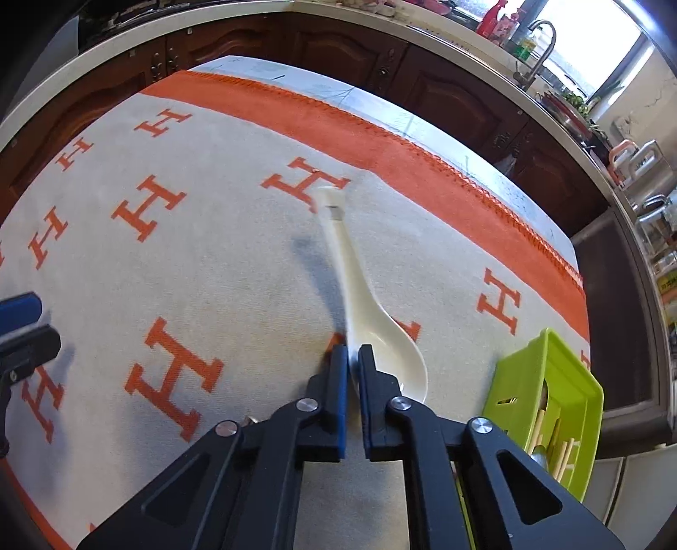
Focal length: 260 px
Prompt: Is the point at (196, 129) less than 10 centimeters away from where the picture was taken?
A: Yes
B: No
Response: B: No

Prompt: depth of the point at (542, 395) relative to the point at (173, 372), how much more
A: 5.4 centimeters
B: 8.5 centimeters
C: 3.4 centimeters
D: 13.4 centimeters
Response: C: 3.4 centimeters

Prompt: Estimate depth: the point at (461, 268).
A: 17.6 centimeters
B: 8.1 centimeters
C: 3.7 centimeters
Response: A: 17.6 centimeters

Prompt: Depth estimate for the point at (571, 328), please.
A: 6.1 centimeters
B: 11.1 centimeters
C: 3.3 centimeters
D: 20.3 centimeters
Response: D: 20.3 centimeters

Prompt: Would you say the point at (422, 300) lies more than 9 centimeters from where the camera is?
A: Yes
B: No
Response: A: Yes

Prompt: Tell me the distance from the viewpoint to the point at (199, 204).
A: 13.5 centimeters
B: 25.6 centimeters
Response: A: 13.5 centimeters

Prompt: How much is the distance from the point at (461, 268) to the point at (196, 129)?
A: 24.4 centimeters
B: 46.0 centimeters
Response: A: 24.4 centimeters

